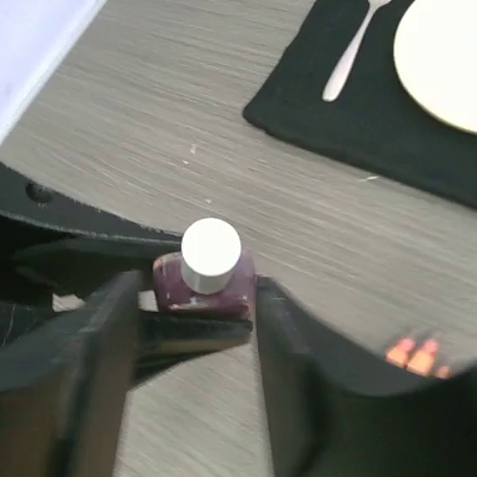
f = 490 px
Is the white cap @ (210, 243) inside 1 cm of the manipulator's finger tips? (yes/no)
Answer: No.
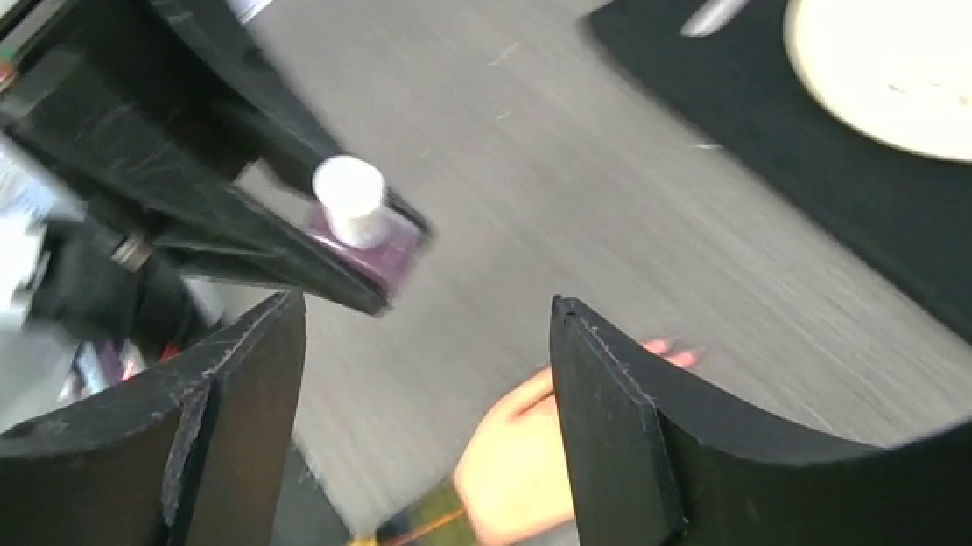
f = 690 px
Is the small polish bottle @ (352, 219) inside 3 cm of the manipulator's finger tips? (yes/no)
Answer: No.
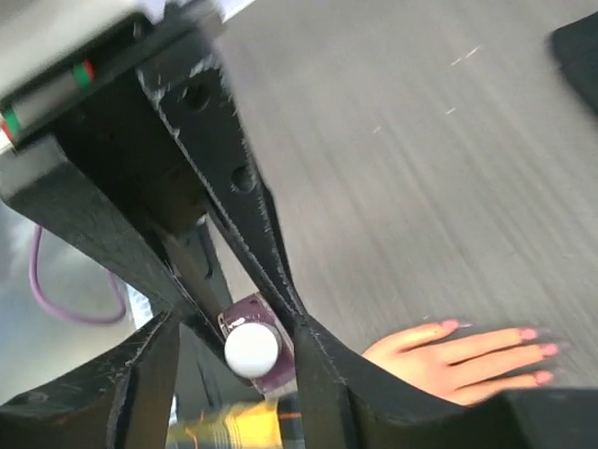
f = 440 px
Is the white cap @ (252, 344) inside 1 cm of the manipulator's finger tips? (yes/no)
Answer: No.
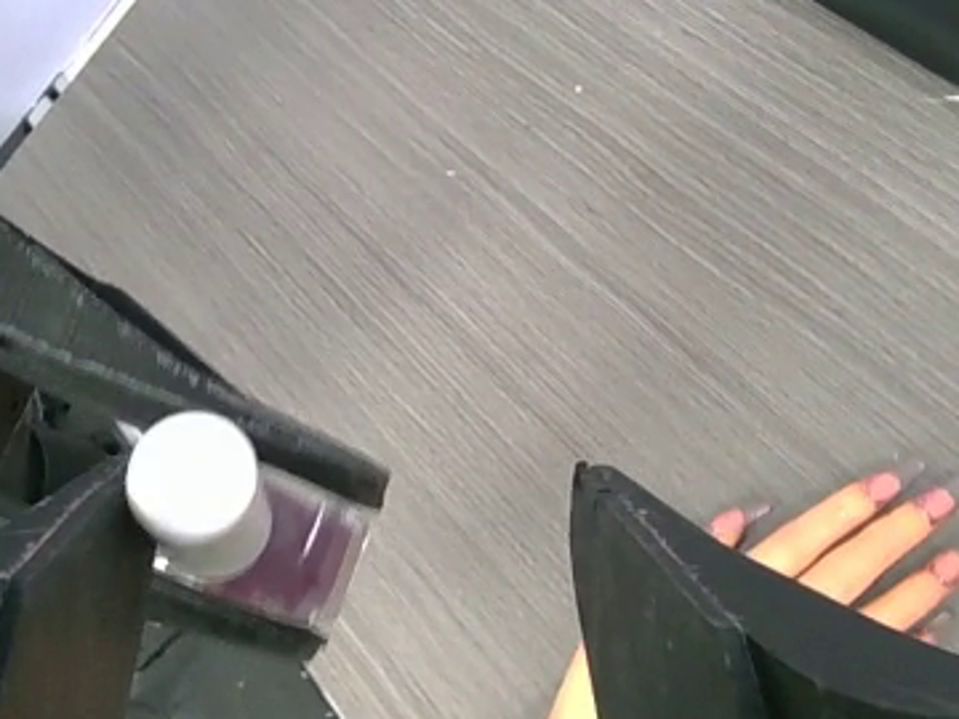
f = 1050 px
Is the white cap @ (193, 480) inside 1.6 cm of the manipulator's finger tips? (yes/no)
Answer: No.
